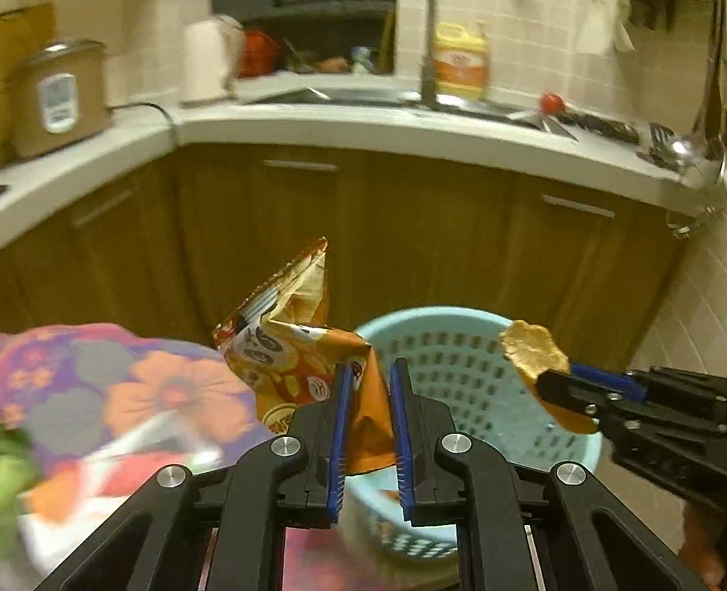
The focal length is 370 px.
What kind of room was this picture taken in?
A kitchen
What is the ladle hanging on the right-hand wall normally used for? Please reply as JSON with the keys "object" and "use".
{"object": "ladle", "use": "scooping and serving soup or other liquids"}
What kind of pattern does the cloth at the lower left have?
It has a pattern of big flowers in colours such as orange and grey on a purple and pink background.
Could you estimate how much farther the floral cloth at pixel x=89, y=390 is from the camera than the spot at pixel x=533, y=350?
35mm.
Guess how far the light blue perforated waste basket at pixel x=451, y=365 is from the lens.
450mm.
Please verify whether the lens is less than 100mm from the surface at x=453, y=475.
Yes.
